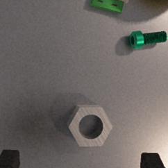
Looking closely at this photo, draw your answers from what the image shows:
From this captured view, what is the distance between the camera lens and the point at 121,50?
0.809ft

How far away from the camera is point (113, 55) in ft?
0.81

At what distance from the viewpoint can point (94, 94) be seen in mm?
245

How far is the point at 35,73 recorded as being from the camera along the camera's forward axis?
236mm

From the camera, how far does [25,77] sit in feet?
0.77

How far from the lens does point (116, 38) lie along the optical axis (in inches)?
9.67

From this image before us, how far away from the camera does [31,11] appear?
0.23m

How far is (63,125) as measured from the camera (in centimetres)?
24.2

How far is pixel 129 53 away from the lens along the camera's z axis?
24.8 cm
